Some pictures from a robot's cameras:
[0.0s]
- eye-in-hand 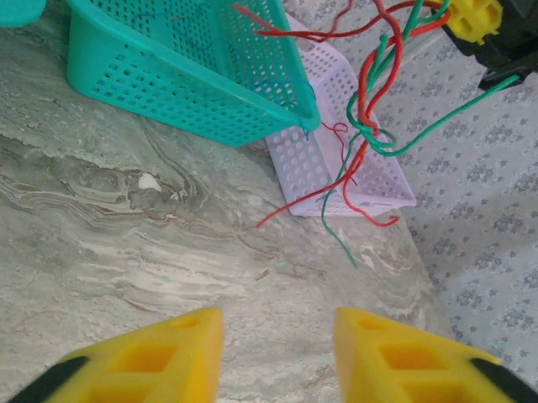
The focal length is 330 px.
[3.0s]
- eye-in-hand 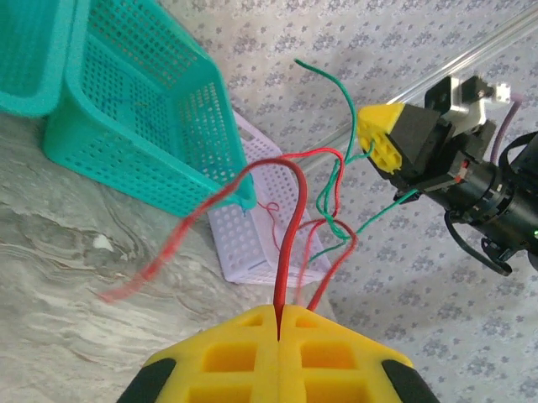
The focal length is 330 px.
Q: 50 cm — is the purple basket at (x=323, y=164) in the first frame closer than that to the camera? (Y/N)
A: Y
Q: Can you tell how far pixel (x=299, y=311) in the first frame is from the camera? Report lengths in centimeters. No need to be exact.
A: 36 cm
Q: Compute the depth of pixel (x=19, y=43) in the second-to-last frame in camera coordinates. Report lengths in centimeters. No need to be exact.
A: 27 cm
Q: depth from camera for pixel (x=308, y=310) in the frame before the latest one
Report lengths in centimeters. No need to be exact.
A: 37 cm
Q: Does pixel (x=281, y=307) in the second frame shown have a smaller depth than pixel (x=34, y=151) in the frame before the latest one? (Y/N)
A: Y
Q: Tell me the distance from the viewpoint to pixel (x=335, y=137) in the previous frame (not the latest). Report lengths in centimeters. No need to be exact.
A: 64 cm
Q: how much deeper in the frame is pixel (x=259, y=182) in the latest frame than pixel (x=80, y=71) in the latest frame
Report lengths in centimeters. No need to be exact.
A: 50 cm
